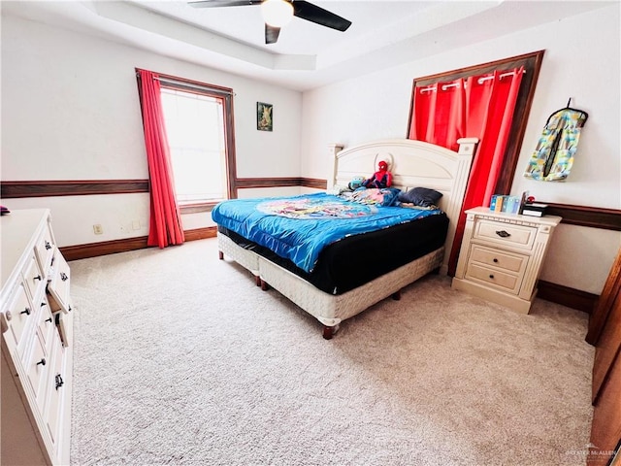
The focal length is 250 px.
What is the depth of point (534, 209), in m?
2.062
